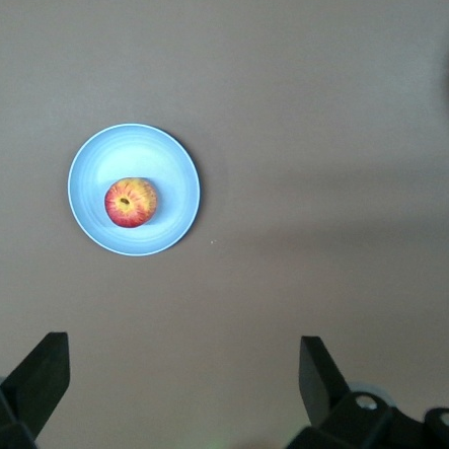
To get the tool pointing straight at the apple at (x=131, y=198), which way do I go and by how much?
Options: left: 0.100 m, down: 0.045 m | right: 0.100 m, up: 0.045 m | left: 0.100 m, up: 0.045 m | right: 0.100 m, down: 0.045 m
Answer: left: 0.100 m, up: 0.045 m
Ignoring left-right and up-down, how far ahead of the fingers along the tool axis is the apple at (x=131, y=198)?
Options: 0.211 m | 0.389 m
Answer: 0.389 m
